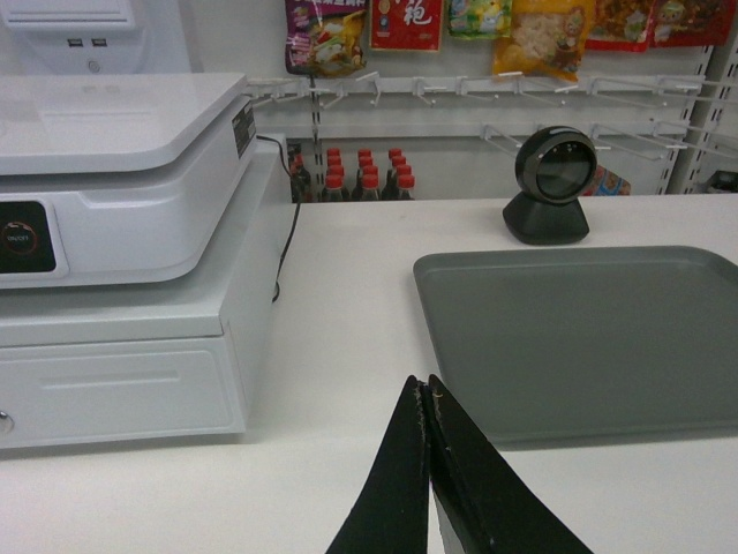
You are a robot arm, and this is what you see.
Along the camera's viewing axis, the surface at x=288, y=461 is 30.5 cm out.
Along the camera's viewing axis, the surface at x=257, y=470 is 29.9 cm out.
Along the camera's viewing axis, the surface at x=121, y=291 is 27.3 cm out.
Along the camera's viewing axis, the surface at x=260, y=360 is 36.7 cm out.
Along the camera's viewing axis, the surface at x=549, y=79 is 103.7 cm out.
